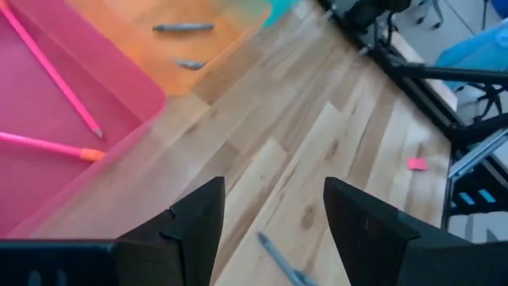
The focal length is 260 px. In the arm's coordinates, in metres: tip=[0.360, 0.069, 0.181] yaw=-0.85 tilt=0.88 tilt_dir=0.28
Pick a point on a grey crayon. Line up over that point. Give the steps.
Grey crayon: pixel (182, 27)
Spot straight below the gripper: (183, 232)
Gap right in the image ≈ -0.033 m
Gap up in the image ≈ 0.263 m
Image right, in the arm's axes = (cos(yaw), sin(yaw)) = (cos(-0.85), sin(-0.85)) = (0.660, -0.751)
Image up, in the arm's axes = (-sin(yaw), cos(yaw)) = (0.751, 0.660)
Move = gap right × image right + gap up × image up = -0.033 × (0.660, -0.751) + 0.263 × (0.751, 0.660) = (0.176, 0.198) m
Target = tip + move = (0.360, 0.069) + (0.176, 0.198) = (0.536, 0.267) m
Distance to move = √(0.176² + 0.198²) = 0.265 m
Lined up before the move (within 0.02 m)? 0.265 ≥ 0.02, so no
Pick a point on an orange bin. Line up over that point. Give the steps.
Orange bin: pixel (124, 19)
Spot straight below the gripper: (183, 232)
Gap right in the image ≈ -0.102 m
Gap up in the image ≈ 0.244 m
Image right, in the arm's axes = (cos(yaw), sin(yaw)) = (cos(-0.85), sin(-0.85)) = (0.660, -0.751)
Image up, in the arm's axes = (-sin(yaw), cos(yaw)) = (0.751, 0.660)
Move = gap right × image right + gap up × image up = -0.102 × (0.660, -0.751) + 0.244 × (0.751, 0.660) = (0.116, 0.238) m
Target = tip + move = (0.360, 0.069) + (0.116, 0.238) = (0.476, 0.307) m
Distance to move = √(0.116² + 0.238²) = 0.265 m
Lined up before the move (within 0.02 m)? 0.265 ≥ 0.02, so no
